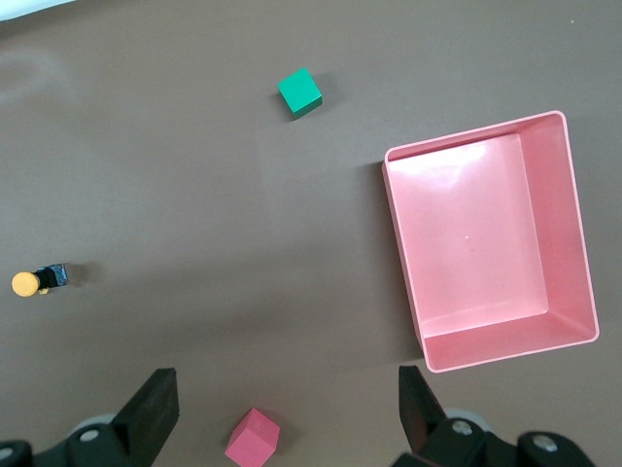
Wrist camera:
What's the depth of the spot at pixel (304, 135) in this frame?
Answer:
0.599 m.
Distance of the spot at pixel (111, 392) from camera < 0.3 m?
Answer:
No.
distance camera the spot at pixel (64, 330)
Answer:
0.648 m.
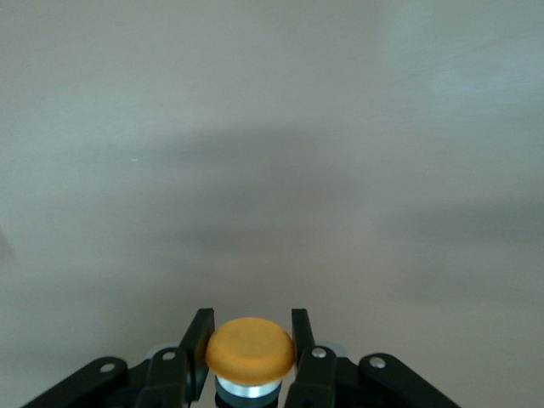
What's the depth of the spot at pixel (236, 58) in this frame?
Answer:
0.297 m.
Distance of the spot at pixel (303, 331) from camera < 0.3 m?
Answer:
Yes.
distance camera the spot at pixel (59, 311)
Answer:
0.414 m.
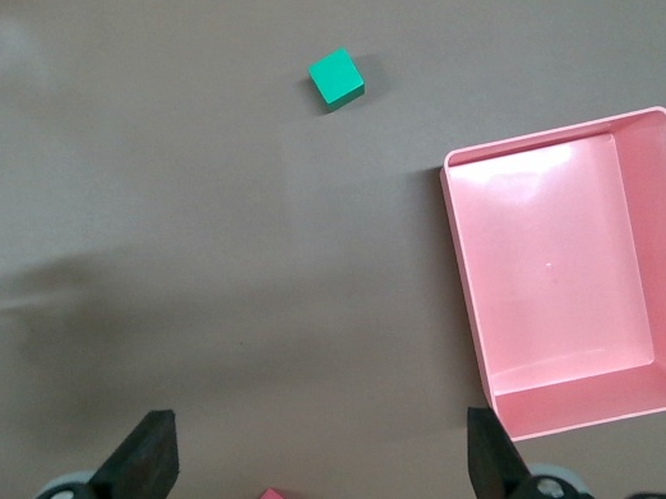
What's the depth of the spot at pixel (542, 278) in this frame?
Answer:
0.611 m.
Distance of the spot at pixel (416, 252) from camera < 0.9 m?
Answer:
Yes.
distance camera the spot at pixel (398, 91)
Answer:
0.602 m.
